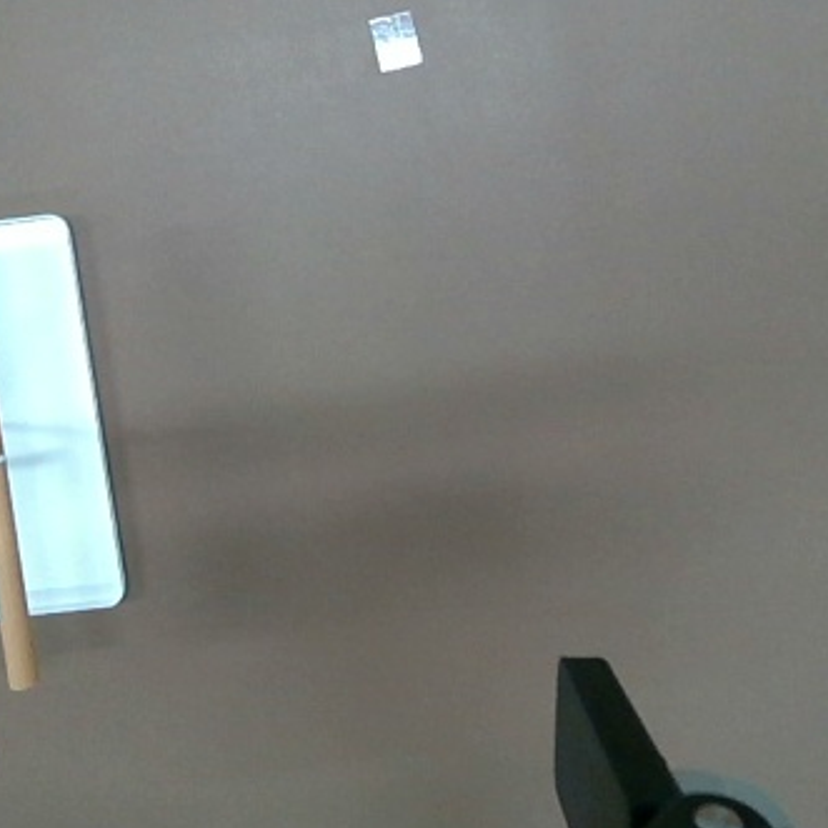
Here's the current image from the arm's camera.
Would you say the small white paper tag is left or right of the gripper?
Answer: Right
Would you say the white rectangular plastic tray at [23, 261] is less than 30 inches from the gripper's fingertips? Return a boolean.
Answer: True
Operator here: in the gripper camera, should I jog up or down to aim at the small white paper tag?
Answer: Up
